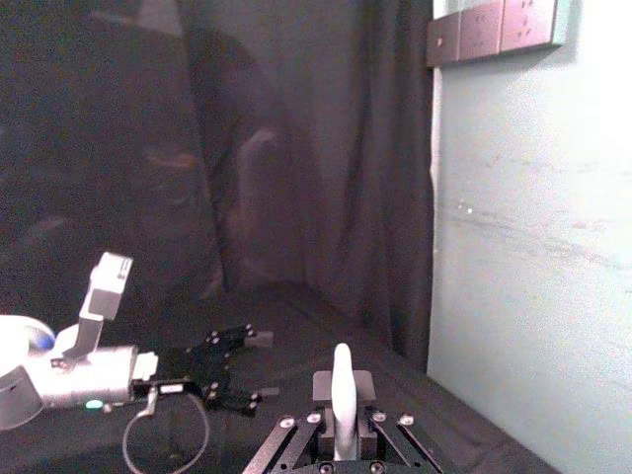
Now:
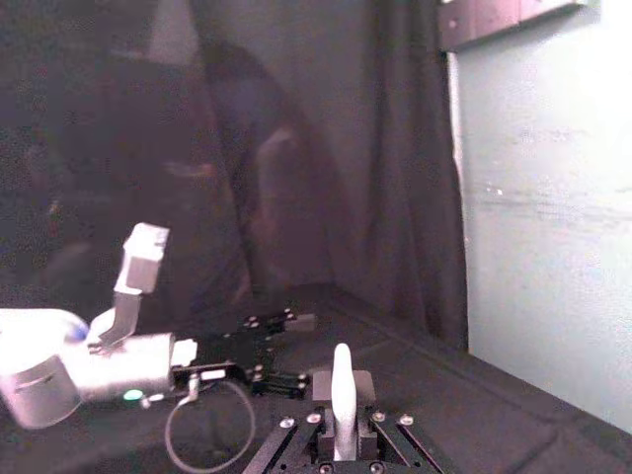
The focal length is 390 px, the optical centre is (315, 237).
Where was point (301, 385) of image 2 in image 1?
[252, 405]
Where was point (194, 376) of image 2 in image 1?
[152, 390]
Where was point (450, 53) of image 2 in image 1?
[436, 70]
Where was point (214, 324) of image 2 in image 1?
[184, 320]
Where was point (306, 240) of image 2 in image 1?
[281, 240]
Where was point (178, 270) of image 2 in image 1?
[152, 263]
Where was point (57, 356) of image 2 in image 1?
[22, 367]
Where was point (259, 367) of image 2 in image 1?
[215, 385]
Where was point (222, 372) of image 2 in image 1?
[180, 387]
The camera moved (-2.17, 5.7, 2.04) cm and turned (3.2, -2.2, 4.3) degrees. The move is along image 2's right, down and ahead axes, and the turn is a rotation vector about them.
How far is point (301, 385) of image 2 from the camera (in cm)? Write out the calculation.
In image 1: (252, 405)
Lens distortion: small
With the camera's turn undone = (252, 405) rotated by (-3.2, 2.2, -4.3) degrees = (280, 434)
Parallax in y = 434 − 385 = 49 px
Pixels from centre = 434 − 237 = 197 px
Depth = (focal length × move down − pixels from centre × move ahead) ÷ parallax = (390 × 5.7 − 197 × 2.04) ÷ 49 = (2223 − 401.88) ÷ 49 = 1821.12 ÷ 49 = 37.2 cm
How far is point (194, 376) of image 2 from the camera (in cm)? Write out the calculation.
In image 1: (152, 390)
Lens distortion: small
With the camera's turn undone = (152, 390) rotated by (-3.2, 2.2, -4.3) degrees = (178, 425)
Parallax in y = 425 − 376 = 49 px
Pixels from centre = 425 − 237 = 188 px
Depth = (focal length × move down − pixels from centre × move ahead) ÷ parallax = (390 × 5.7 − 188 × 2.04) ÷ 49 = (2223 − 383.52) ÷ 49 = 1839.48 ÷ 49 = 37.5 cm
